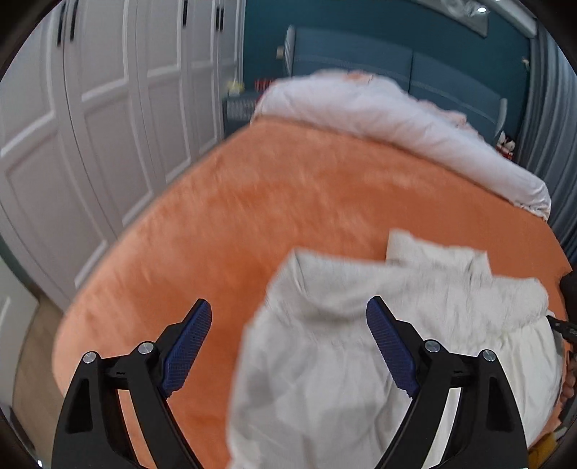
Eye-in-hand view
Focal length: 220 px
> How far off is the orange plush bed at (x=252, y=202) from whoever took this picture?
A. 43.4 cm
B. 21.6 cm
A.
> How far away from the viewer does the spot at pixel (x=127, y=241) sit?
A. 33.1 cm
B. 15.3 cm
C. 22.6 cm
A.
> What depth does the camera see the spot at pixel (x=290, y=352) at?
A. 21.1 cm
B. 45.7 cm
C. 99.0 cm
D. 214.4 cm
A.
> How long would a straight line from the orange plush bed at (x=252, y=202) to the spot at pixel (x=299, y=331) be?
A. 28.3 cm
B. 19.7 cm
C. 9.6 cm
D. 13.7 cm
A.
